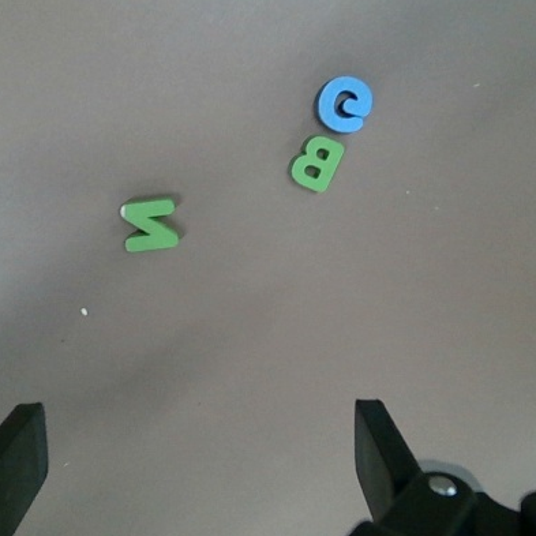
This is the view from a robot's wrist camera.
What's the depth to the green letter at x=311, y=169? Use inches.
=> In camera coordinates, the green letter at x=311, y=169 has a depth of 13 in.
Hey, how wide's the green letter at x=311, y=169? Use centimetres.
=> Side to side, the width of the green letter at x=311, y=169 is about 2 cm.
